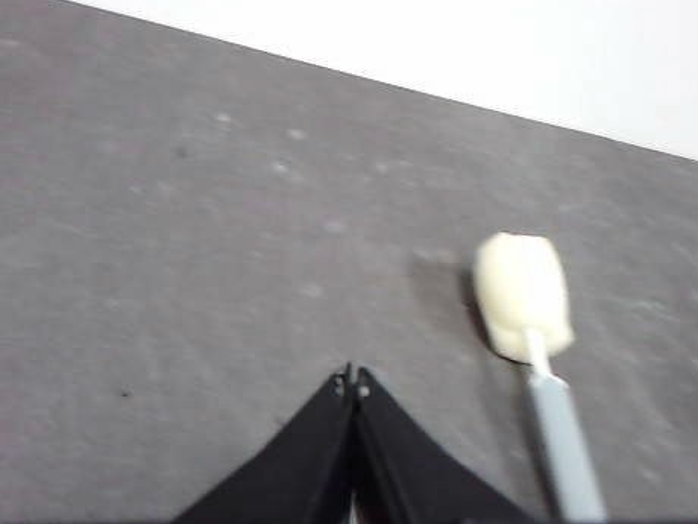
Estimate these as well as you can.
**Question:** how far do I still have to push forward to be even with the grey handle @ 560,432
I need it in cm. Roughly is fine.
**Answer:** Measured along the approach axis, the fingertips are short of the grey handle @ 560,432 by 19 centimetres.

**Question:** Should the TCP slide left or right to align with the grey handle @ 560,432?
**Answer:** The grey handle @ 560,432 lies to the gripper's right.

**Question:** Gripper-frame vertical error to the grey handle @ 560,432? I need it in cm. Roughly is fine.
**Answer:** The up/down offset of the grey handle @ 560,432 from the tool axis, in gripper coordinates, is 14 centimetres down.

